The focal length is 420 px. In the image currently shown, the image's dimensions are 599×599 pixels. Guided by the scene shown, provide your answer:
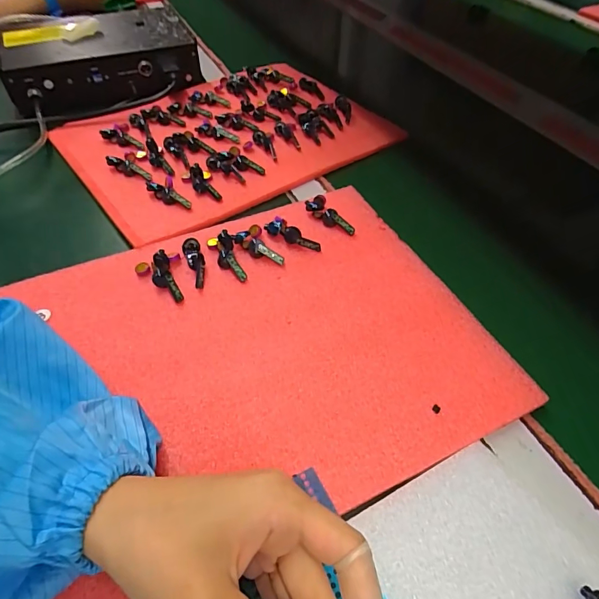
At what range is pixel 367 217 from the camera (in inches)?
15.92

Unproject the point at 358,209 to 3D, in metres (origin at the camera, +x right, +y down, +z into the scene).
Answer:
(0.057, -0.087, 0.409)

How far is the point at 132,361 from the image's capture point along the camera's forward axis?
0.980 feet

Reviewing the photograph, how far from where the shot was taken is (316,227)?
397 mm

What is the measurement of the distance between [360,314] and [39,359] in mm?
221

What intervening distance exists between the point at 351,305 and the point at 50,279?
0.811 ft

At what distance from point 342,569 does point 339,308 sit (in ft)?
0.642

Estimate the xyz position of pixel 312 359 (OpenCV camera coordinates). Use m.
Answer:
(0.010, 0.043, 0.304)

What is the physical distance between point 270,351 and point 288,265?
0.296ft

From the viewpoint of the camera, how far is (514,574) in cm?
22.1

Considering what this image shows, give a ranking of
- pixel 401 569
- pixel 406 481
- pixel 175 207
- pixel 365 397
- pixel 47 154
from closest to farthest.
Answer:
pixel 401 569 → pixel 406 481 → pixel 365 397 → pixel 175 207 → pixel 47 154

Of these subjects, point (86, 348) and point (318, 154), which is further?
point (318, 154)

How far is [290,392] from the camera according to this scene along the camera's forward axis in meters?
0.286

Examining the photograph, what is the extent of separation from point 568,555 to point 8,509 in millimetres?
269

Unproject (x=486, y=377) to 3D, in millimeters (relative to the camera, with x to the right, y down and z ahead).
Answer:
(131, 55, 296)

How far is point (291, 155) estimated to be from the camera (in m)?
0.480

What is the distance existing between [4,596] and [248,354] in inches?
6.93

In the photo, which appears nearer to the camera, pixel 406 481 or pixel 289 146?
pixel 406 481

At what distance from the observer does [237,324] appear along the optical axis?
12.67 inches

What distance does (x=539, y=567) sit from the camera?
223 mm

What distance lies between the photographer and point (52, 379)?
266mm

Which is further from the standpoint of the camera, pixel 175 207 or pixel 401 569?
pixel 175 207

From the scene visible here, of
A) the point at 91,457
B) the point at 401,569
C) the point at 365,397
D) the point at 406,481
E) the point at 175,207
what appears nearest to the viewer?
the point at 91,457
